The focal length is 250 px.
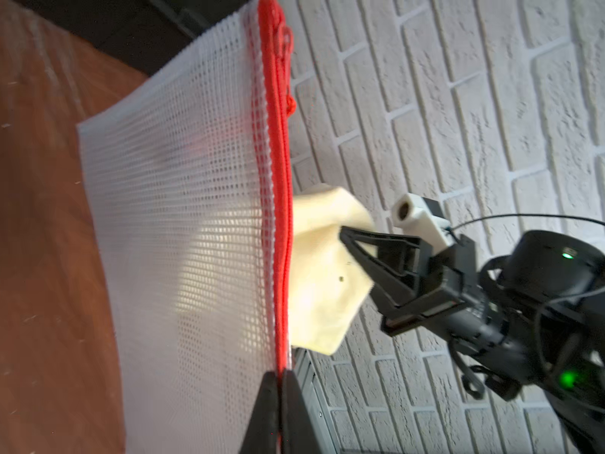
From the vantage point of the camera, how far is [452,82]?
41.3 cm

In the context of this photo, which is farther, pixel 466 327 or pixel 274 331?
pixel 466 327

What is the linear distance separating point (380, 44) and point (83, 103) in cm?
42.1

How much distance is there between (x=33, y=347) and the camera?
0.159m

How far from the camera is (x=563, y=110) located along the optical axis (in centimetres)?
39.0

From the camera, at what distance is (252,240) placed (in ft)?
0.331

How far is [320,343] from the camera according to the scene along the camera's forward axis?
0.810ft

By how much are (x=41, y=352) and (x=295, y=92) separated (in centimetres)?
47.3

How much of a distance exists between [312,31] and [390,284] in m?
0.426

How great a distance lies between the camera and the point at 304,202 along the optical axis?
23.0 cm

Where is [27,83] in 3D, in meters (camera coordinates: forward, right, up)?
(0.194, -0.229, 0.113)

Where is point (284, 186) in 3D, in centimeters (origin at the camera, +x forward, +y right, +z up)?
(8.7, -0.7, 1.3)

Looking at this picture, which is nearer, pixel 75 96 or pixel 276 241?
pixel 276 241

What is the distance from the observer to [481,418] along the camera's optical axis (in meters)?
0.509

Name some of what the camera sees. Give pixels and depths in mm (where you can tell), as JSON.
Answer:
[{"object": "bag", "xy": [178, 236]}, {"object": "cloth", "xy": [320, 282], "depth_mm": 235}]

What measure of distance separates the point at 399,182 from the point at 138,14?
1.383 ft

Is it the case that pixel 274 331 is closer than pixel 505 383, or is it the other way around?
pixel 274 331

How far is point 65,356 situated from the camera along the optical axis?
0.174 meters
